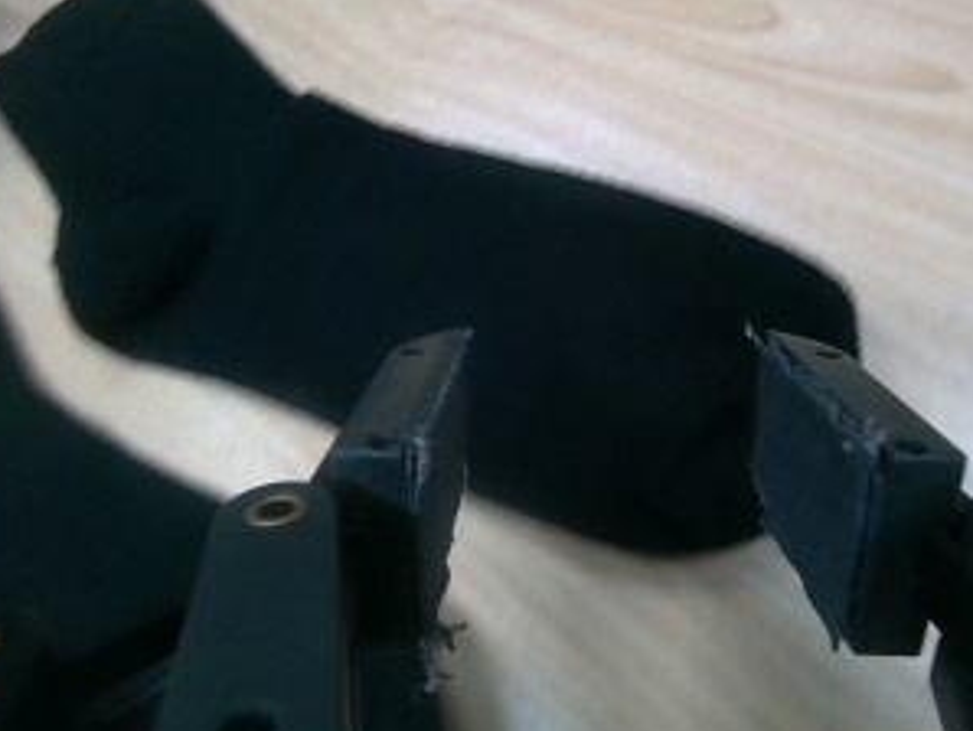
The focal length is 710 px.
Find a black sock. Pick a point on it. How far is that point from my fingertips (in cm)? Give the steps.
Where the fingertips would meet: pixel (597, 399), depth ≈ 11.2 cm
Black sock: pixel (288, 236), depth ≈ 18.8 cm
Ahead = object depth − fingertip depth = 18.8 − 11.2 = 7.6 cm
Right of the fingertips ≈ -7.6 cm
Down from the fingertips ≈ -3.9 cm
Straight-line distance = √(ahead² + right² + down²) = √(7.6² + (-7.6)² + (-3.9)²) = 11.4 cm
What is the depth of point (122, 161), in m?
0.207
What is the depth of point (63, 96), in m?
0.218
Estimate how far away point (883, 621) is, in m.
0.075
